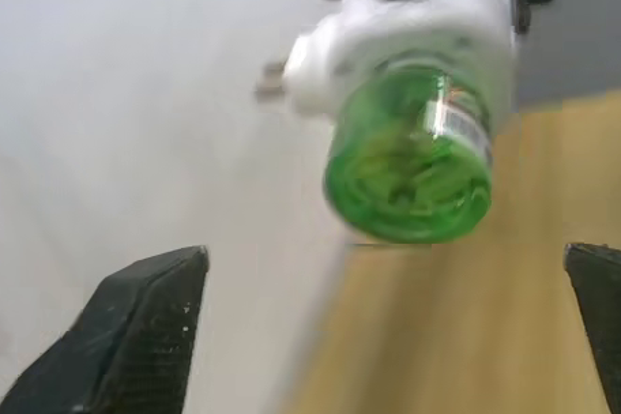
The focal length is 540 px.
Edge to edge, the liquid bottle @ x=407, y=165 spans 4 cm.
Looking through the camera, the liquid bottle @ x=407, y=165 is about 13 cm away.
